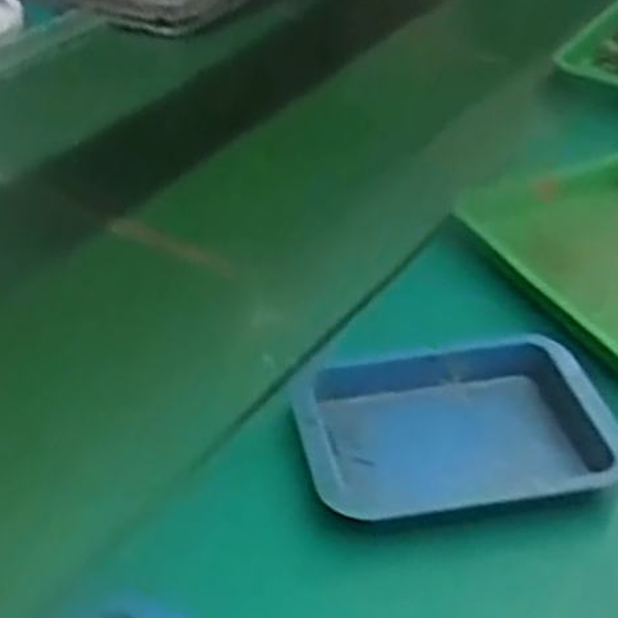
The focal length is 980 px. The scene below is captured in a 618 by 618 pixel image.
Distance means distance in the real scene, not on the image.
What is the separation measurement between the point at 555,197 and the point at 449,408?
0.235 metres

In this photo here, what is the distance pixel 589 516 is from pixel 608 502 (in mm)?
11

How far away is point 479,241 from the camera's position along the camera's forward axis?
0.661m

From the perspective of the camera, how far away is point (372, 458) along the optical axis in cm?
51.4

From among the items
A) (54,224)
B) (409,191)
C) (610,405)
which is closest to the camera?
(610,405)

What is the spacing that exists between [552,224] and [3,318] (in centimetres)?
40.2

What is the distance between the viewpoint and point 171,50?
103.7 centimetres

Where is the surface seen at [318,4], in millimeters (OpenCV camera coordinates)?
(9, -338, 1118)

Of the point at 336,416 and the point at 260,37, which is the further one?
the point at 260,37

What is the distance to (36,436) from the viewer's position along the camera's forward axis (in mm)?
761

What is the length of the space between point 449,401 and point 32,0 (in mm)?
755

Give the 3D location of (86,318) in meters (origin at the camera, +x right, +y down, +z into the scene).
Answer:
(-0.165, 0.007, 0.723)

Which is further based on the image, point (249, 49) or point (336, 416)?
point (249, 49)

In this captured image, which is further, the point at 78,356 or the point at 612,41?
the point at 612,41

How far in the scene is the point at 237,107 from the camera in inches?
50.33

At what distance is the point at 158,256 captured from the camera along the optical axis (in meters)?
0.685

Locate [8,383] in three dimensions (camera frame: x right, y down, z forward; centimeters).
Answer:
(-23.3, 5.7, 74.9)

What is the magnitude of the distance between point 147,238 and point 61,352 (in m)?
0.123

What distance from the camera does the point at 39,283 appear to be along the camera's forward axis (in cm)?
71.7

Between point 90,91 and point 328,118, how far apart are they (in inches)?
9.58

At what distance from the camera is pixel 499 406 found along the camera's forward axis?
1.794 feet

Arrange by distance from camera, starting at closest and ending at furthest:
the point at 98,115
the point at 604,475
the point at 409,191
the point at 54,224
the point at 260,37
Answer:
the point at 604,475 → the point at 54,224 → the point at 409,191 → the point at 98,115 → the point at 260,37

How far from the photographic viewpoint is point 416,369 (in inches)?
21.94
